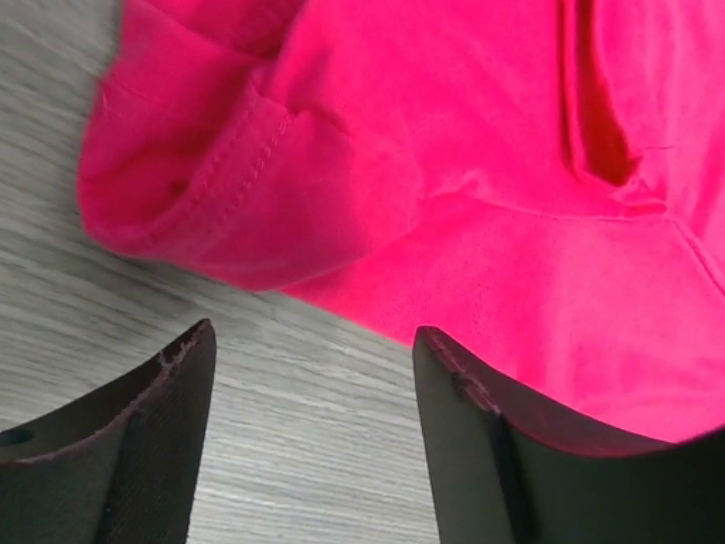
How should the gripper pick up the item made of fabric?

Pinch a raised fold and lift gently.

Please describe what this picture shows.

A crumpled bright pink garment with visible stitching lies on a grey surface with a wood-grain pattern, with two dark gripper fingers at the lower edge of the view.

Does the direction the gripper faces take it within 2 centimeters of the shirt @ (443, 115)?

no

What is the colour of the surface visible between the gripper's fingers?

The surface is grey.

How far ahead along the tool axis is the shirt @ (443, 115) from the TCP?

~7.7 centimeters

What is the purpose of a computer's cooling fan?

It moves air to carry heat away from the computer's components.

